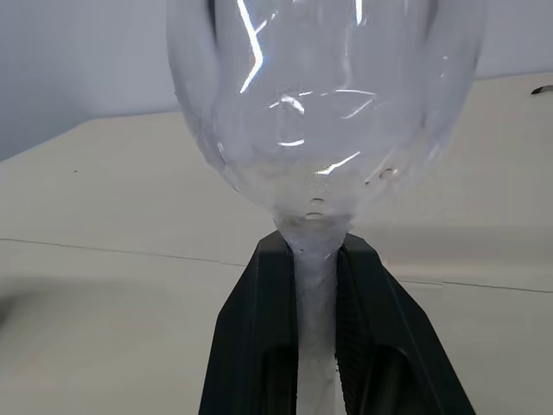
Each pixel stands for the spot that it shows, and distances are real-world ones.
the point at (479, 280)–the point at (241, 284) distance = 149 millimeters.
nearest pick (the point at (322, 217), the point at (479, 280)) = The point at (322, 217).
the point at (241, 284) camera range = 70 millimeters.
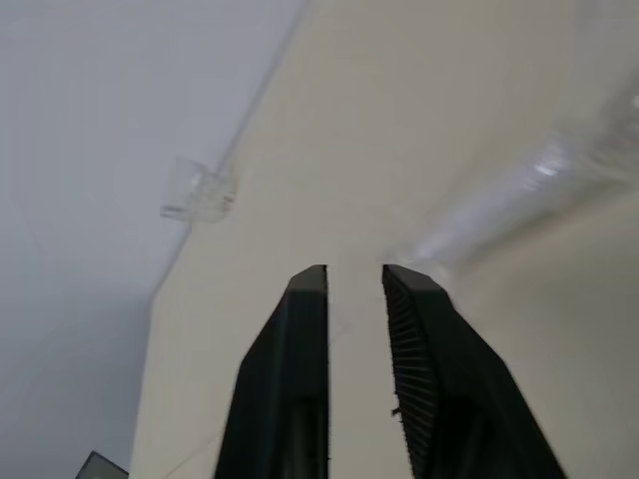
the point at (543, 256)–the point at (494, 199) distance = 35 millimeters.
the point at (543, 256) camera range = 149 millimeters.
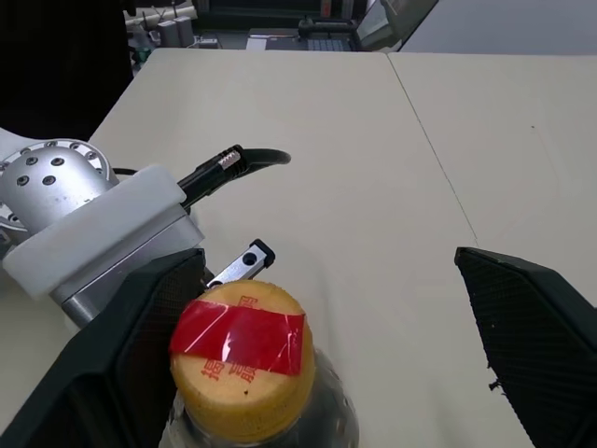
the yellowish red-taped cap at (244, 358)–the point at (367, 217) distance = 270 millimeters.
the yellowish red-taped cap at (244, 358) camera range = 75 millimeters.
